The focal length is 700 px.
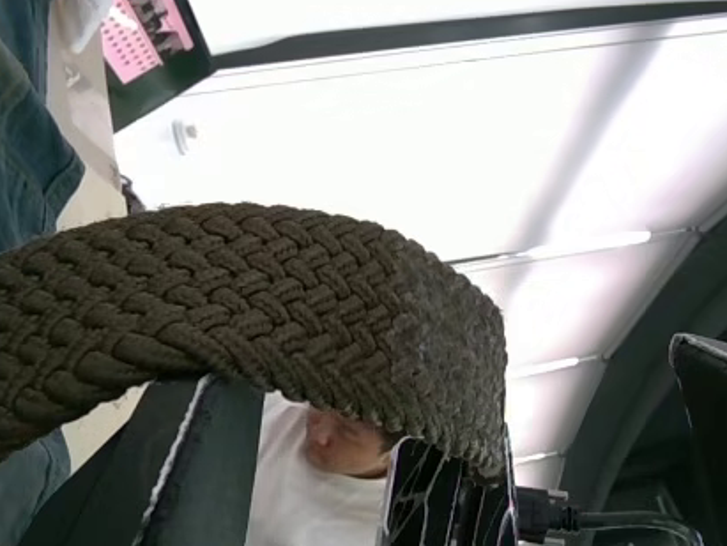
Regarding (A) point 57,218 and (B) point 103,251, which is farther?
(A) point 57,218

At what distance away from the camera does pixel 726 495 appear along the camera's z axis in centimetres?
8.6

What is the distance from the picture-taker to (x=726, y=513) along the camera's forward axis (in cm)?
8.5

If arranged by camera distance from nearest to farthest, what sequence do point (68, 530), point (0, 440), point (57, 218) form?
point (68, 530) → point (0, 440) → point (57, 218)

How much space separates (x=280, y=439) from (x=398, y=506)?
32.85 inches

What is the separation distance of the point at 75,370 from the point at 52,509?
0.02m

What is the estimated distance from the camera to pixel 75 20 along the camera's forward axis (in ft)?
1.80

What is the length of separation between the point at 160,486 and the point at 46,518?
1.0 centimetres

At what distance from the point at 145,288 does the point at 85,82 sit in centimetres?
54.6

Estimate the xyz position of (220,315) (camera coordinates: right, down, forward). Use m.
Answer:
(-0.017, 0.005, 0.084)

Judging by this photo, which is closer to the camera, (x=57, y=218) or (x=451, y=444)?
(x=451, y=444)

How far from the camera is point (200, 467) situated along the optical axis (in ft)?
0.24

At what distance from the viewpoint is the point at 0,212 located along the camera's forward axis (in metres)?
0.35

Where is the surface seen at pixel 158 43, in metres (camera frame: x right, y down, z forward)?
(-0.299, -0.335, 1.047)

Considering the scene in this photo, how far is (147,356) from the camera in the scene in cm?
8.2

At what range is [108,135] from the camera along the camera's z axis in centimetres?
61.1

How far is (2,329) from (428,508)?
0.12 meters

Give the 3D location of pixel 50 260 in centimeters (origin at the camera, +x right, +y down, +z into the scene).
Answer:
(-4.0, -0.2, 9.1)

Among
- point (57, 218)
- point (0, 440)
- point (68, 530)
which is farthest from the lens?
point (57, 218)

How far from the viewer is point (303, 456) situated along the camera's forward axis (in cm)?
97.3

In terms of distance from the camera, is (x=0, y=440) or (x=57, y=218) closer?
(x=0, y=440)

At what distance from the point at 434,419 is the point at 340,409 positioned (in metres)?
0.01

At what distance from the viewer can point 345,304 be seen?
88mm
